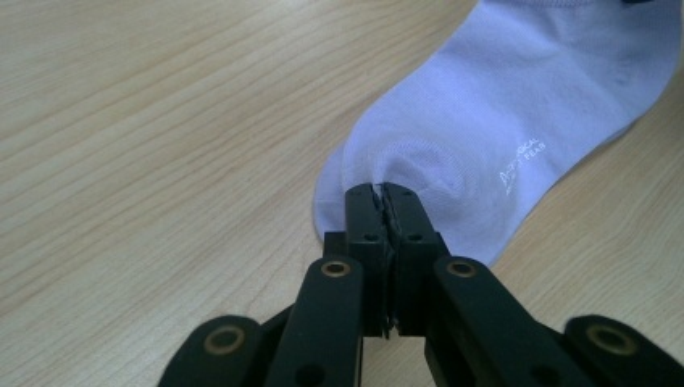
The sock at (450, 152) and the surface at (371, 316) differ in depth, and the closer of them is the surface at (371, 316).
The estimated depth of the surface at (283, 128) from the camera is 167 millimeters.
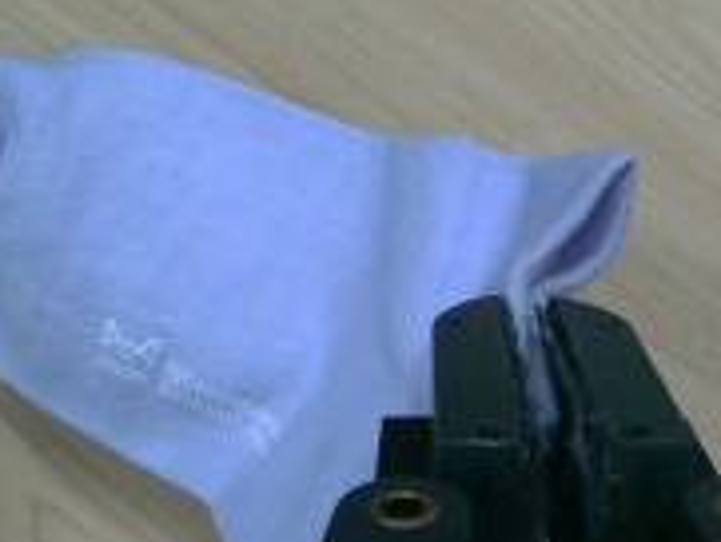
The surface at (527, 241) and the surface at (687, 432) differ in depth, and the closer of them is the surface at (687, 432).
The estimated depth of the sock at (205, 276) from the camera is 174 millimeters.
